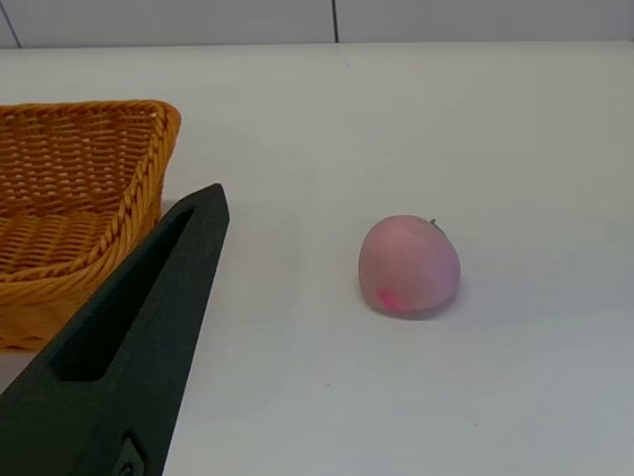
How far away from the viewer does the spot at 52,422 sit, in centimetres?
about 7.4 centimetres
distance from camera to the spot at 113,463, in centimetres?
about 7.6 centimetres
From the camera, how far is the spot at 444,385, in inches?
about 12.2 inches
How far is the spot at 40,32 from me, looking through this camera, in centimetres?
about 73.4 centimetres
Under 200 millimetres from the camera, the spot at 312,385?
no
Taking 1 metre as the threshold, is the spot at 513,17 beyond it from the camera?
no
